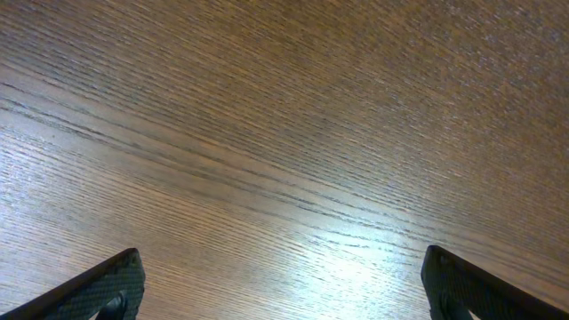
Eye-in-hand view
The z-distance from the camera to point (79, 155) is 140 mm.
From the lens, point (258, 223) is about 162 mm away.
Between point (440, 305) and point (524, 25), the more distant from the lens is point (524, 25).
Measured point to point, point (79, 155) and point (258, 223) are 96 mm apart.
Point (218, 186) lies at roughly 151 mm from the camera.
